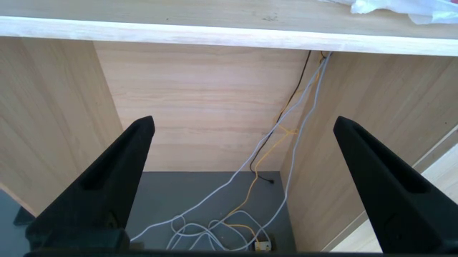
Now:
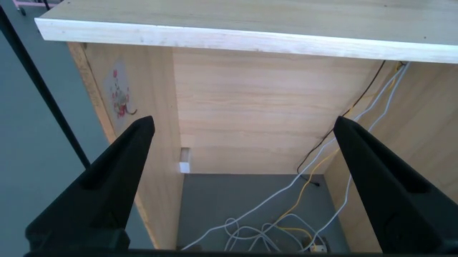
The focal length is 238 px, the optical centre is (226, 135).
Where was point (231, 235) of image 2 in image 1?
[176, 232]
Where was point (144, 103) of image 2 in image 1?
[21, 94]
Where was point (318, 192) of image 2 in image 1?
[270, 189]
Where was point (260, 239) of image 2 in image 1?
[205, 236]
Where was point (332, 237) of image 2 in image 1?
[280, 234]
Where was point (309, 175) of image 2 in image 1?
[265, 173]
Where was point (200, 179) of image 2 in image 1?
[153, 175]
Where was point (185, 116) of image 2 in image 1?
[124, 112]
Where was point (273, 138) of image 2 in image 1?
[219, 134]
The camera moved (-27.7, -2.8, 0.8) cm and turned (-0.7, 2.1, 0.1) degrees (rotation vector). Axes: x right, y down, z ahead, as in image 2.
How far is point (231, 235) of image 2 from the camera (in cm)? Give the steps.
Match in image 1: (176, 232)
Lens distortion: small
Without the rotation = (176, 232) rotated by (0.7, -2.1, -0.1) degrees = (167, 230)
Shift in x = 167 − 231 = -64 px
Pixels from centre = 167 − 226 = -59 px
Depth = (focal length × move right − pixels from centre × move ahead) / shift = (238 × (-27.7) − (-59) × 0.8) / (-64) = (-6592.6 − (-47.2)) / (-64) = -6545.4 / (-64) = 102.3 cm
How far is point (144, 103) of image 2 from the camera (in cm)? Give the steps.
Match in image 1: (21, 94)
Lens distortion: small
Without the rotation = (21, 94) rotated by (0.7, -2.1, -0.1) degrees = (5, 90)
Shift in x = 5 − 144 = -139 px
Pixels from centre = 5 − 226 = -221 px
Depth = (focal length × move right − pixels from centre × move ahead) / shift = (238 × (-27.7) − (-221) × 0.8) / (-139) = (-6592.6 − (-176.8)) / (-139) = -6415.8 / (-139) = 46.2 cm
